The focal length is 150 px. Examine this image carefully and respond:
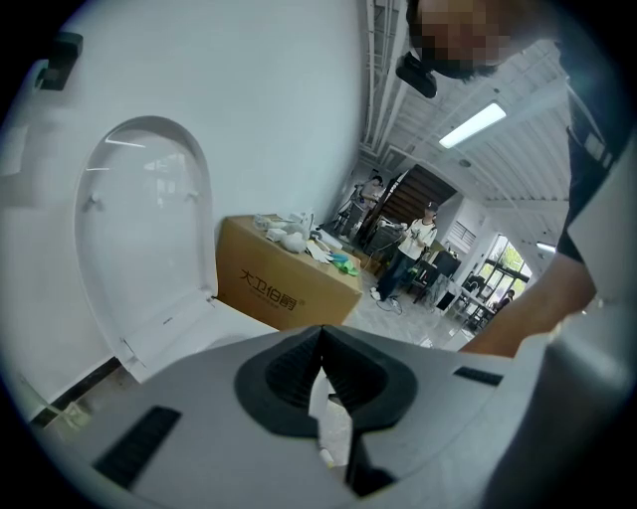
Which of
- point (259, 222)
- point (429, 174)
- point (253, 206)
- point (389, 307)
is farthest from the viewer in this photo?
point (429, 174)

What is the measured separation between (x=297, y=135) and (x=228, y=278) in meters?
1.04

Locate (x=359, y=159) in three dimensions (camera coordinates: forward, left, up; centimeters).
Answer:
(369.7, -116.8, 261.1)

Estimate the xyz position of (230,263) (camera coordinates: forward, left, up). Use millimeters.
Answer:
(745, 474, -60)

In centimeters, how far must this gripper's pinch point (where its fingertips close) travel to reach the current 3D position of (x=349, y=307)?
59.9

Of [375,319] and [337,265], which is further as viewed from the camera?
[375,319]

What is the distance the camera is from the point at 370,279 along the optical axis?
9.062 feet

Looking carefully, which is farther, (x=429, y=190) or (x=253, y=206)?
(x=429, y=190)

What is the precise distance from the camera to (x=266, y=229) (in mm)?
783

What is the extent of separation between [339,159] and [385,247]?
6.146ft

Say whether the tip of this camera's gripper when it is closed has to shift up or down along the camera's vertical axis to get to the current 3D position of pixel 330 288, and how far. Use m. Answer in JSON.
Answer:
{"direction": "down", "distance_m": 0.107}

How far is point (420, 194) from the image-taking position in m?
3.28

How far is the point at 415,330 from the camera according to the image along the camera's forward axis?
1855 mm

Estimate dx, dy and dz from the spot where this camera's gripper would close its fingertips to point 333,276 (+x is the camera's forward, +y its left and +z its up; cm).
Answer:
(54.5, -6.3, -5.3)

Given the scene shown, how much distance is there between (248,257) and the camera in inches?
27.94

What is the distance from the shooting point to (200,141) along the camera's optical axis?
14.70 inches

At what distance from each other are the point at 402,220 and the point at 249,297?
4276mm

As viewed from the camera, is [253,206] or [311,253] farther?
[253,206]

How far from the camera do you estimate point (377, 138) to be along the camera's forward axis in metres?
2.29

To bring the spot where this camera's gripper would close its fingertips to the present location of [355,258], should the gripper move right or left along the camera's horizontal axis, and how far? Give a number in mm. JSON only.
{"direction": "right", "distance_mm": 277}

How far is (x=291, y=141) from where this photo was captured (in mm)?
866

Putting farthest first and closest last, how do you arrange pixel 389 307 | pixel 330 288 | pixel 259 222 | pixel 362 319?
pixel 389 307 > pixel 362 319 > pixel 259 222 > pixel 330 288

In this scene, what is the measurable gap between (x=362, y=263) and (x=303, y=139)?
2603mm

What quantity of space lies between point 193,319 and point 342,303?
58.2 cm

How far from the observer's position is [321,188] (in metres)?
2.05

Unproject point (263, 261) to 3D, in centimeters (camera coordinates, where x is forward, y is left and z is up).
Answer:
(69.5, 26.2, -4.4)

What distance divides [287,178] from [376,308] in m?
1.99
